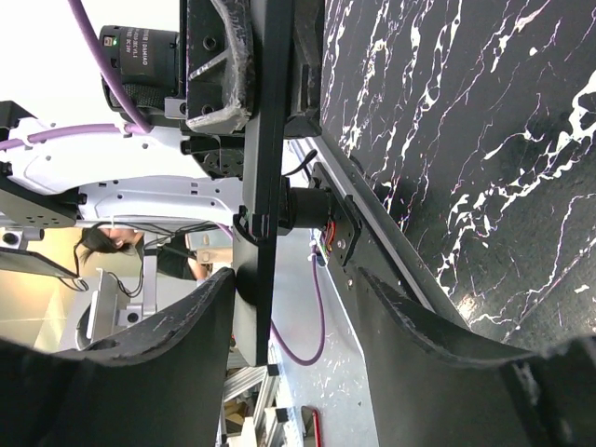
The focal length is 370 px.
**Question:** camera to the spot at [482, 97] distance pls
(in cm) No need to be exact.
**Answer:** 29

**Question:** How far is the spot at [512, 81] from me, looking through this camera? (in cm) No need to be exact.
**Answer:** 27

**Question:** Report the depth value at the spot at [435, 86]. (in cm) No need to be exact.
**Answer:** 35

